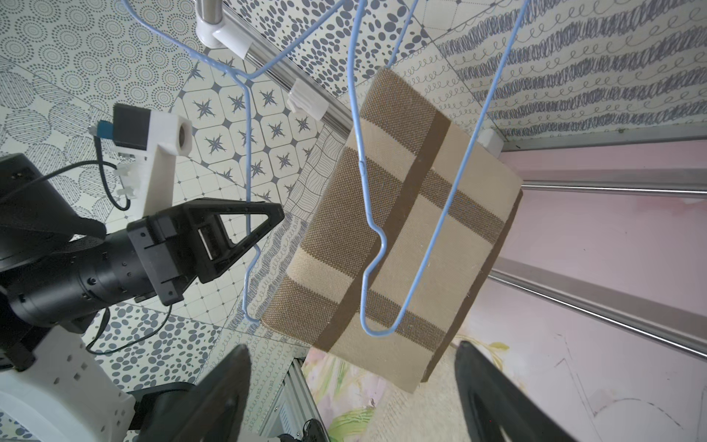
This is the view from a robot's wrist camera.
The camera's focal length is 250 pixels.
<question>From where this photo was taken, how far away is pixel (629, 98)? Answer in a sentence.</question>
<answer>The camera sees pixel (629, 98) at a depth of 34.5 centimetres.</answer>
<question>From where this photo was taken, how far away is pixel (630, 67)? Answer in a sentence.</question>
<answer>The camera sees pixel (630, 67) at a depth of 31.0 centimetres.</answer>
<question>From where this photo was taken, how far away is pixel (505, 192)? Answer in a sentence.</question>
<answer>The camera sees pixel (505, 192) at a depth of 30.8 centimetres.</answer>
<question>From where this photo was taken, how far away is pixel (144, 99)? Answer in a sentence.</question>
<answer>The camera sees pixel (144, 99) at a depth of 55.6 centimetres.</answer>
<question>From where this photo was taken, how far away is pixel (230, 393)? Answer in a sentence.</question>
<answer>The camera sees pixel (230, 393) at a depth of 8.0 centimetres.</answer>
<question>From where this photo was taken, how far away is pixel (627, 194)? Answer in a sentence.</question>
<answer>The camera sees pixel (627, 194) at a depth of 34.4 centimetres.</answer>
